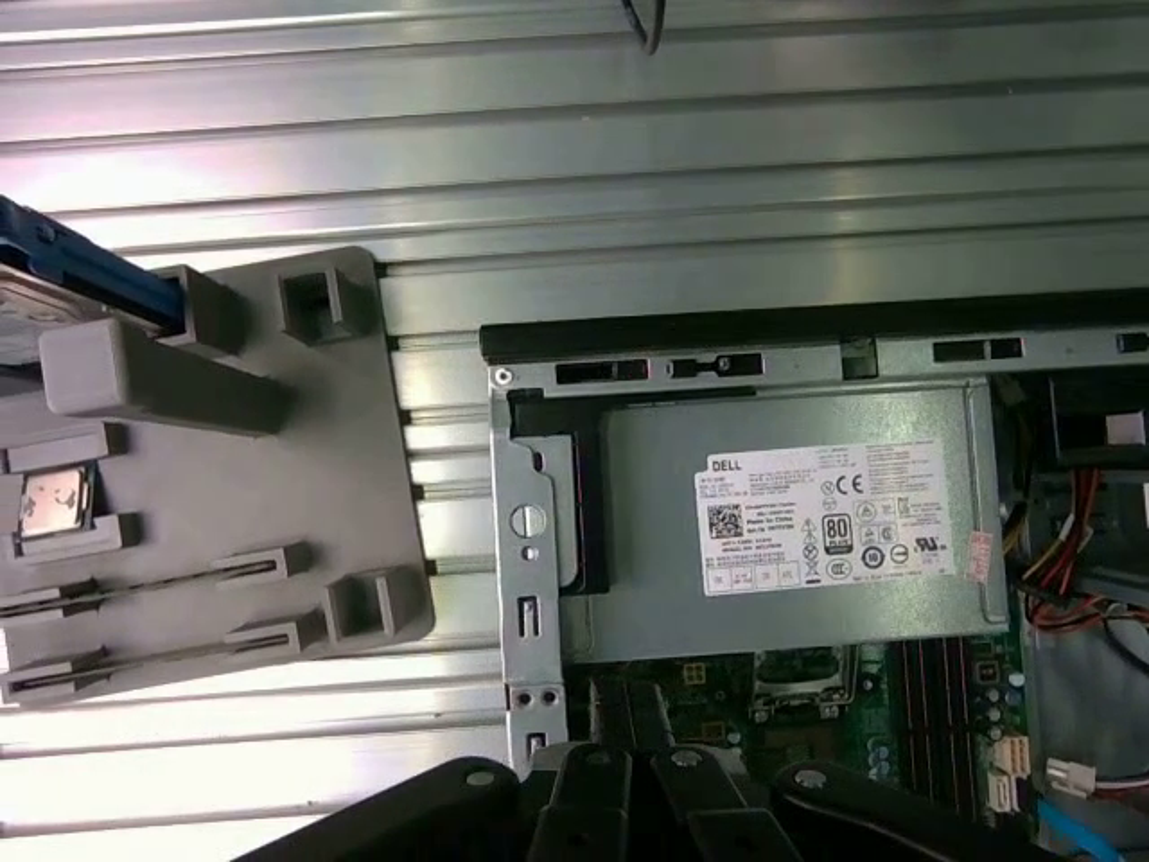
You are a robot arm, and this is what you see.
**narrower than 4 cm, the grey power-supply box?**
No

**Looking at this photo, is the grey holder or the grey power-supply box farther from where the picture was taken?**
The grey holder

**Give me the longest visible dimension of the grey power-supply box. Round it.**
12 cm

